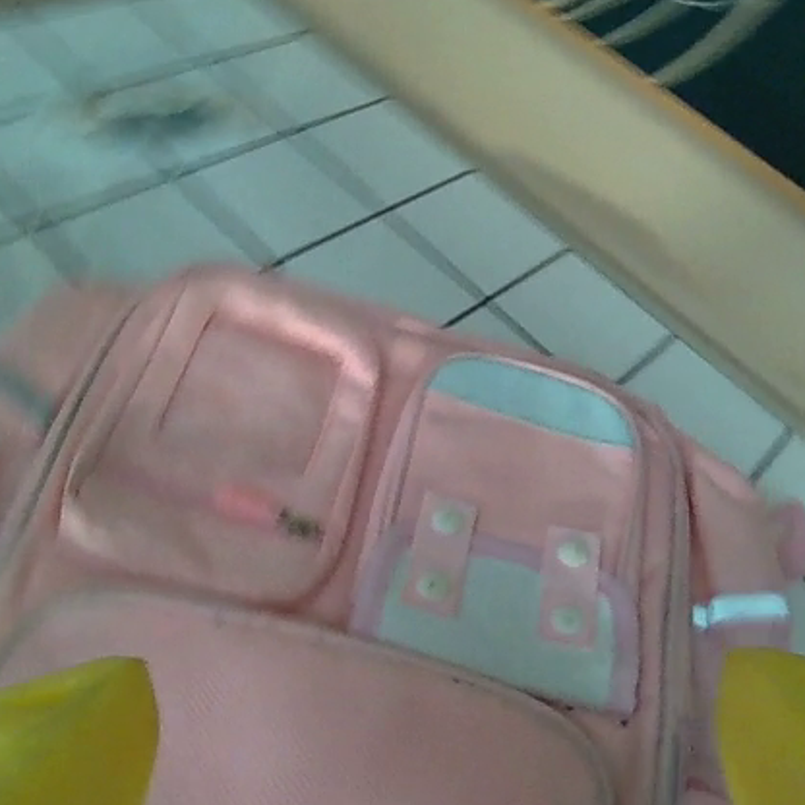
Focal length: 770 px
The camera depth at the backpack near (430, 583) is 32.4 cm.
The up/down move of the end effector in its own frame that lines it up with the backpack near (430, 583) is 13.7 cm down.
